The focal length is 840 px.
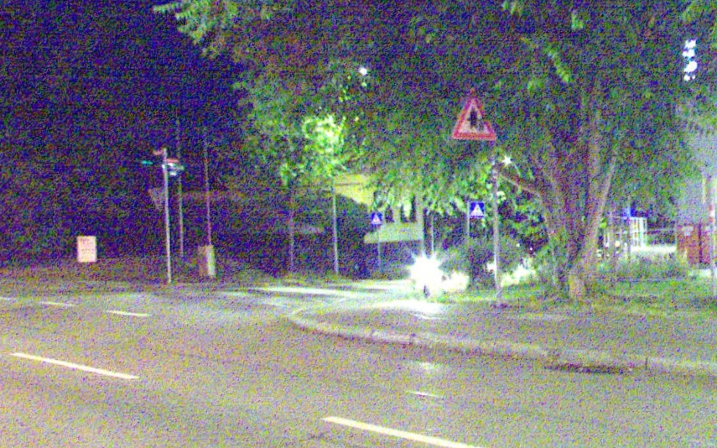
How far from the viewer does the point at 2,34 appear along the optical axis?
104 ft

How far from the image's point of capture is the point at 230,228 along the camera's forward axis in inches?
1731

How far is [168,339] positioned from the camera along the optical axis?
12439mm

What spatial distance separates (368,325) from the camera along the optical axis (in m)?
11.6

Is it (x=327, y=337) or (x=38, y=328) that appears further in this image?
(x=38, y=328)

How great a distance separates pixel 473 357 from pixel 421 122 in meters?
4.31

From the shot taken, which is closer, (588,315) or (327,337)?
(588,315)

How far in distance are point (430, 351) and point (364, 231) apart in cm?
3042

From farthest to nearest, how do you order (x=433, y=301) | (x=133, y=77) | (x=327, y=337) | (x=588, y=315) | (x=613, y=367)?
1. (x=133, y=77)
2. (x=433, y=301)
3. (x=327, y=337)
4. (x=588, y=315)
5. (x=613, y=367)

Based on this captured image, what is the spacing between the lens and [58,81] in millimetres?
31328

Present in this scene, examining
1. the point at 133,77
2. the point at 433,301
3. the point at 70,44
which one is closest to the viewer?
the point at 433,301

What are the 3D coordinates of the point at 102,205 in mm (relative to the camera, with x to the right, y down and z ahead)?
(-9424, -697, 33958)

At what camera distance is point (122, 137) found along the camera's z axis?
33.2 m

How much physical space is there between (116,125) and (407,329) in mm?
24227

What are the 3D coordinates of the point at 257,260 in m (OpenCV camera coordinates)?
(-4.47, 1.65, 39.81)

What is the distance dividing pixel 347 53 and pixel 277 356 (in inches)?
213

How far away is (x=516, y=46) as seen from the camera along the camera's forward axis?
31.1 feet

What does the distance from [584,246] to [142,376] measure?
263 inches

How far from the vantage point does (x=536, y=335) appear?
387 inches

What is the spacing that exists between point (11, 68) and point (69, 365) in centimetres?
2448

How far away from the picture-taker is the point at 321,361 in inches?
372

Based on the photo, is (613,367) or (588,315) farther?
(588,315)

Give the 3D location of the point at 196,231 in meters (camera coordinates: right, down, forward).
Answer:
(-8.04, 0.42, 45.17)
